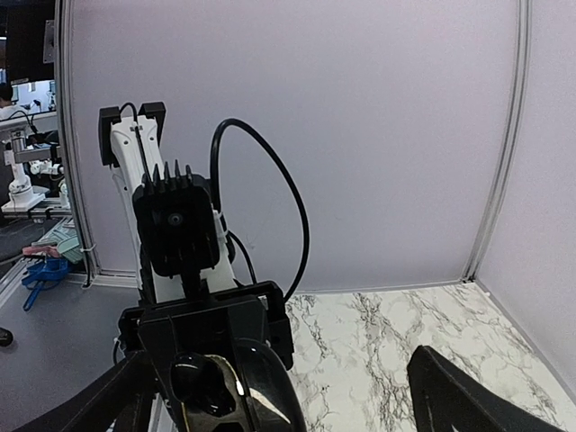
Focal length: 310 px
Operator: Quick sanity check: point [339, 297] more than 27 cm out from the camera?
Robot: yes
Operator: How far off is point [85, 93] from point [131, 360]? Give it in centimetres. Tell me briefly.
Robot: My estimate is 63.7 cm.
Operator: how much further back is point [380, 326] compared to point [131, 360]
Give it in centimetres. Tell me briefly.
Robot: 50.5 cm behind.
Operator: Range to point [205, 20]? Give it in centimetres. Tell me briefly.
Robot: That's 49.2 cm.
Operator: Depth reading at point [85, 93]? Give it in centimetres. Tell me briefly.
Robot: About 52.1 cm.
Operator: Judging from the image, how far is point [112, 328] from point [153, 33]? Give it in centimetres. Tell me briefly.
Robot: Close to 57.9 cm.
Operator: What is the depth value of point [112, 328]? Give it in centimetres. Tell me briefly.
Robot: Estimated at 52.6 cm.
